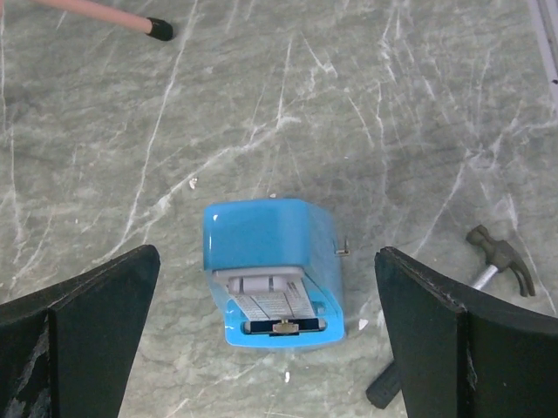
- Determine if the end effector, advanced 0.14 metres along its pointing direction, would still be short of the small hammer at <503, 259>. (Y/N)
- N
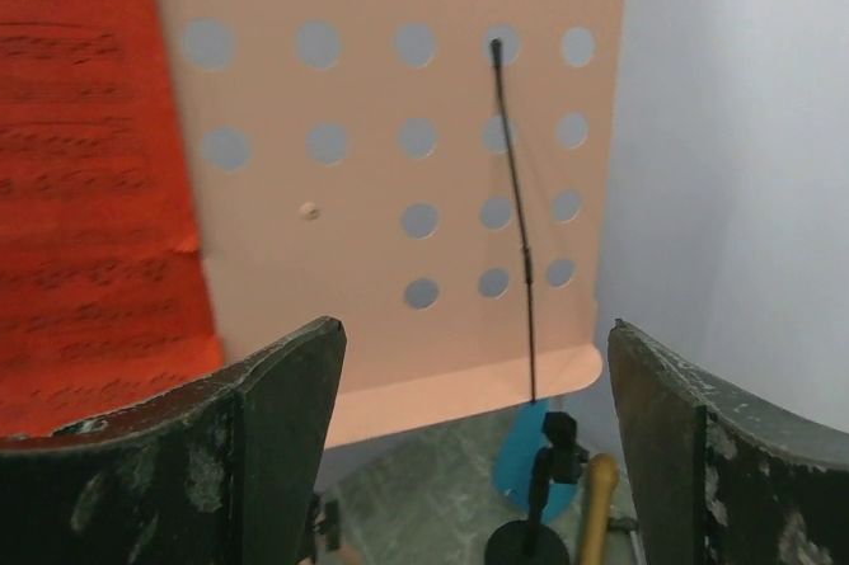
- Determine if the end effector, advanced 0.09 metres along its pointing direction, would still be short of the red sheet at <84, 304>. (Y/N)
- N
